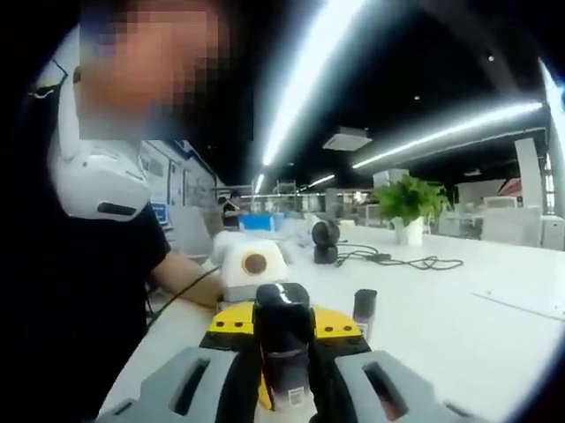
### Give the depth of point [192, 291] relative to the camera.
31.1 cm

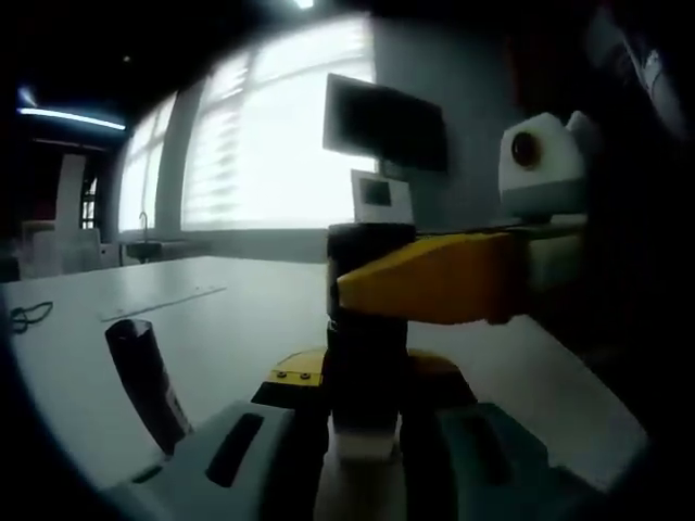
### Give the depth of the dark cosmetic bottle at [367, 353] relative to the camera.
8.8 cm

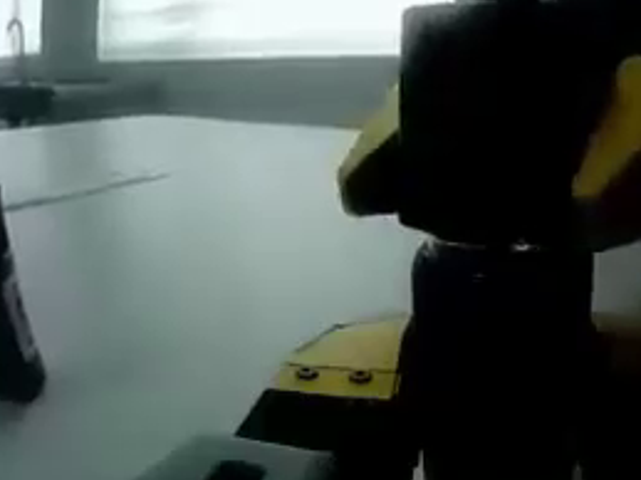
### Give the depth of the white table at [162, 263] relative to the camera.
35.8 cm

